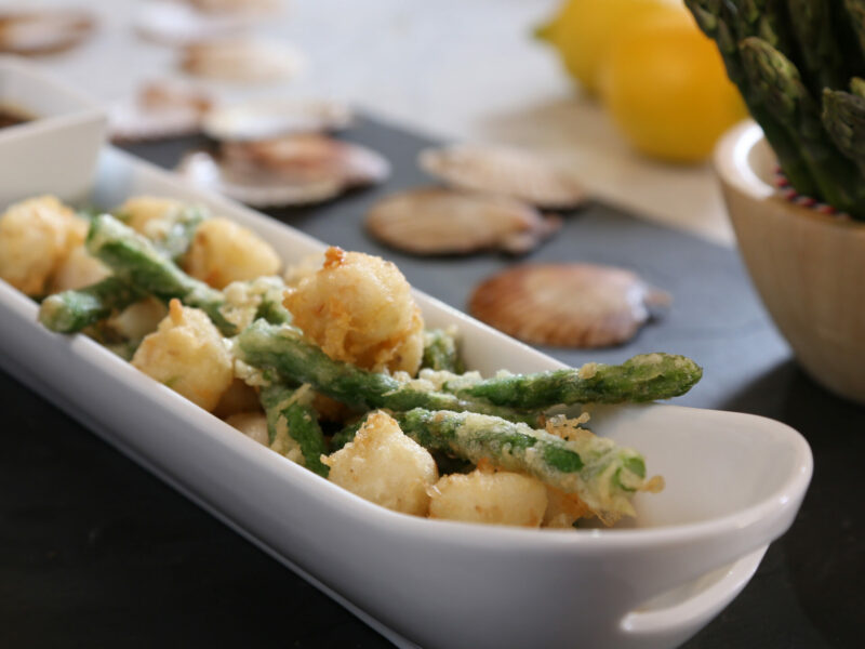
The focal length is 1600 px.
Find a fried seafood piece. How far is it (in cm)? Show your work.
Position in the image: (360, 313)
Endpoints: (306, 277), (422, 354)
Size in pixels = sqrt((422 - 306)^2 + (354 - 277)^2) = 139 px
True size ≈ 3.5 cm
Depth = focal length * true size / size in pixels = 1600 * 3.5 / 139 = 40.3 cm
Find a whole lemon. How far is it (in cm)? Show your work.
Position in the image: (669, 89)
Endpoints: (629, 27), (709, 153)
Size in pixels = sqrt((709 - 629)^2 + (153 - 27)^2) = 149 px
True size ≈ 6.0 cm
Depth = focal length * true size / size in pixels = 1600 * 6.0 / 149 = 64.4 cm
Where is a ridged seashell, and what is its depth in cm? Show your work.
Position in the image: (287, 170)
Endpoints: (181, 172), (388, 166)
Size in pixels = sqrt((388 - 181)^2 + (172 - 166)^2) = 207 px
True size ≈ 8.1 cm
Depth = focal length * true size / size in pixels = 1600 * 8.1 / 207 = 62.6 cm
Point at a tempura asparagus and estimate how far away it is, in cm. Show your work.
Position in the image: (345, 374)
Endpoints: (235, 342), (535, 420)
Size in pixels = sqrt((535 - 235)^2 + (420 - 342)^2) = 310 px
True size ≈ 7.8 cm
Depth = focal length * true size / size in pixels = 1600 * 7.8 / 310 = 40.3 cm
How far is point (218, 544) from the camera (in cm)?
41.9
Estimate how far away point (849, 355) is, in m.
0.47
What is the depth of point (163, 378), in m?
0.41
